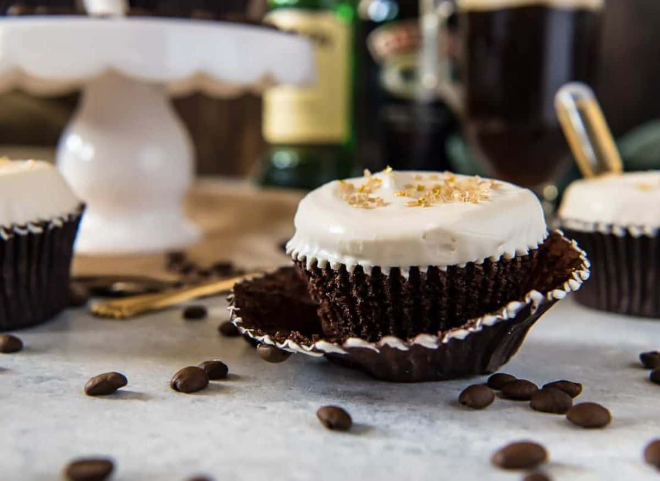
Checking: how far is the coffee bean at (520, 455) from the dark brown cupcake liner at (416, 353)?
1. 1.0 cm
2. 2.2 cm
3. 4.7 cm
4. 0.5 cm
3.
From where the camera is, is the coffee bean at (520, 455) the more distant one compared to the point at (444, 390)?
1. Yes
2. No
2.
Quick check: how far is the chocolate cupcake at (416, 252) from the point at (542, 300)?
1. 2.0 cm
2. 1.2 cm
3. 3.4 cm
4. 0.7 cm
3.
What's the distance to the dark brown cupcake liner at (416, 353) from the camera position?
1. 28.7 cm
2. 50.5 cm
1.
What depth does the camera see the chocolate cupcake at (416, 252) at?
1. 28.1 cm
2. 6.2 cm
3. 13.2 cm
1.
